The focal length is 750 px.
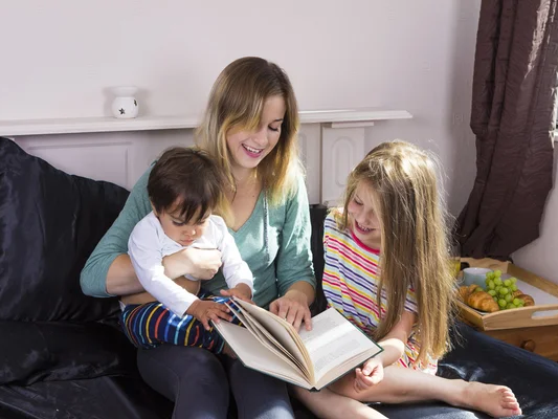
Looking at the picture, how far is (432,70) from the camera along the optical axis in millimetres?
2491

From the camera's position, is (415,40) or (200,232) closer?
(200,232)

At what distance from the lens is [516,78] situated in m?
2.24

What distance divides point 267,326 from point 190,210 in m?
0.30

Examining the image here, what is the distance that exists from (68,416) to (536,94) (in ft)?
5.21

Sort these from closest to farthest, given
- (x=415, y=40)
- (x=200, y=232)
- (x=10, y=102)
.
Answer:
(x=200, y=232), (x=10, y=102), (x=415, y=40)

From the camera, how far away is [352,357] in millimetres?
1438

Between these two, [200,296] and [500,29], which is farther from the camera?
[500,29]

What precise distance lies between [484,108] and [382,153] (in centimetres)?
80

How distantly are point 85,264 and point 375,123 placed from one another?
108cm

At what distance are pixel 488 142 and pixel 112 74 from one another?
1.17m

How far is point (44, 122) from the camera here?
6.58ft

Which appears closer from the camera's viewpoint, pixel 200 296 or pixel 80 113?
pixel 200 296

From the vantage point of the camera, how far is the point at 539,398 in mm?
1653

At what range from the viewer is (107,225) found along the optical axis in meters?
1.94

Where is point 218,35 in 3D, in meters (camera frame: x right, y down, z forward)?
(-0.18, -0.51, 2.20)

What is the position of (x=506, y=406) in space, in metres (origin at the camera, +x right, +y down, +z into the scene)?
(0.47, 0.41, 1.56)

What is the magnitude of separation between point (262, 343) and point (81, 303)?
64 cm

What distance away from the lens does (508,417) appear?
5.10 ft

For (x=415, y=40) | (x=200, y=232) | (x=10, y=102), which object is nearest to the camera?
(x=200, y=232)

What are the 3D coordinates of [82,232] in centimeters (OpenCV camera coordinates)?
(-49, 6, 188)

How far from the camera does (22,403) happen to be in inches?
61.5

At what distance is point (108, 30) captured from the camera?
2.07 meters
